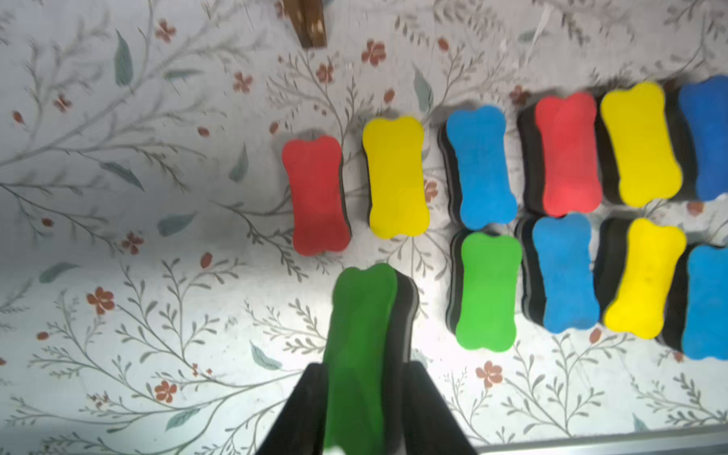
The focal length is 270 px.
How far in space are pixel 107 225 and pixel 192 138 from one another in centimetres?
8.4

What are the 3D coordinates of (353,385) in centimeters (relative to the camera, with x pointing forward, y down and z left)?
(9.4, 5.1, 0.4)

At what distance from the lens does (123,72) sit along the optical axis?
0.182m

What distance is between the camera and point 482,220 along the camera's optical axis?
0.173 m

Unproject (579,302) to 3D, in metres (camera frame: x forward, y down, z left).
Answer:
(0.175, 0.045, -0.138)

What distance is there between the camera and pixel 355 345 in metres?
0.100

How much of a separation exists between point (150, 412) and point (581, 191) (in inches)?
12.95

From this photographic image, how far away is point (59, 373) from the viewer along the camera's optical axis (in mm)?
196

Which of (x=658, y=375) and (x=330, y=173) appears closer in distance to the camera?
(x=330, y=173)

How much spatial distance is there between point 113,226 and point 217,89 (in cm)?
11.7

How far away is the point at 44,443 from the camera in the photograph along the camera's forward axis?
199 millimetres

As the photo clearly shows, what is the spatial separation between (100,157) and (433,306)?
25.4cm

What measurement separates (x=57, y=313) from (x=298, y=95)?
22.8 cm

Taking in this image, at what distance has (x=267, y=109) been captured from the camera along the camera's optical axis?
184 mm

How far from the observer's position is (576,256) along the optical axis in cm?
17.3

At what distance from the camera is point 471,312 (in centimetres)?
17.7

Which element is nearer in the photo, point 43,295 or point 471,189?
point 471,189

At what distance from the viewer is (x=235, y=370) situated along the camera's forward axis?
196 mm

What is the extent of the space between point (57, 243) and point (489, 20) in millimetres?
334

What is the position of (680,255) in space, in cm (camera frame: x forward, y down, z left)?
(17.6, 1.6, -20.3)

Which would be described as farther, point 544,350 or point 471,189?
point 544,350
